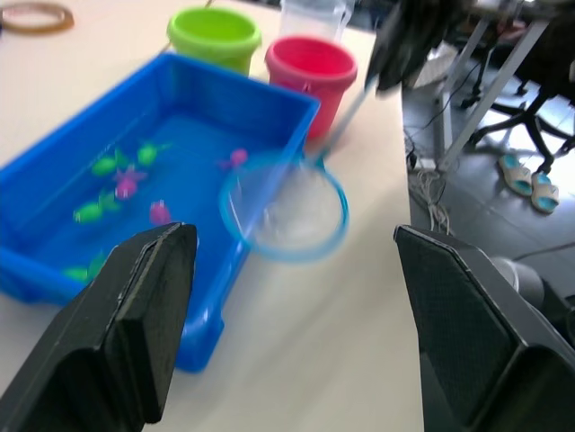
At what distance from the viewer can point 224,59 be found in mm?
437

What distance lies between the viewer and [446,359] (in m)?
0.07

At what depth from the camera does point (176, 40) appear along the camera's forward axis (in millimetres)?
416

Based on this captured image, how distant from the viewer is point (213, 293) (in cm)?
21.7

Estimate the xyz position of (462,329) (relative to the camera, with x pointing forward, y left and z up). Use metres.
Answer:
(0.067, -0.033, -0.022)

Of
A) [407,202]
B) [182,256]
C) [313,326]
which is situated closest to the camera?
[182,256]

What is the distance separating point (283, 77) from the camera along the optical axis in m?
0.41

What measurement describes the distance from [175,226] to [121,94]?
30.7 centimetres

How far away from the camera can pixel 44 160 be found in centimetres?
27.3

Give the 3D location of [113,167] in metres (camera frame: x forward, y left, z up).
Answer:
(0.337, 0.166, 0.046)

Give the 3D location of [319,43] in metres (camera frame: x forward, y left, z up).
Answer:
(0.474, -0.043, 0.231)

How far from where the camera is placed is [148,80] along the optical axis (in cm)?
37.8

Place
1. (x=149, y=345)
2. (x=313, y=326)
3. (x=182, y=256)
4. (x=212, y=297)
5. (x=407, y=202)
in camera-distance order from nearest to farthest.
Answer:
(x=149, y=345) → (x=182, y=256) → (x=212, y=297) → (x=313, y=326) → (x=407, y=202)

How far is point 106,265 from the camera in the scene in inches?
2.63

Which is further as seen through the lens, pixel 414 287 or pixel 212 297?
pixel 212 297

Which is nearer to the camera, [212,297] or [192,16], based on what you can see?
[212,297]

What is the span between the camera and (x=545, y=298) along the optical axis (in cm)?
42.8

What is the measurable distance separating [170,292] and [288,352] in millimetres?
224

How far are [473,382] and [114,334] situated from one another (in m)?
0.06

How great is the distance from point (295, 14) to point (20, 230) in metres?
0.49

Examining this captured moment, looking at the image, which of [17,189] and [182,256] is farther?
[17,189]

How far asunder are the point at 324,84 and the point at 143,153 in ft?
0.70
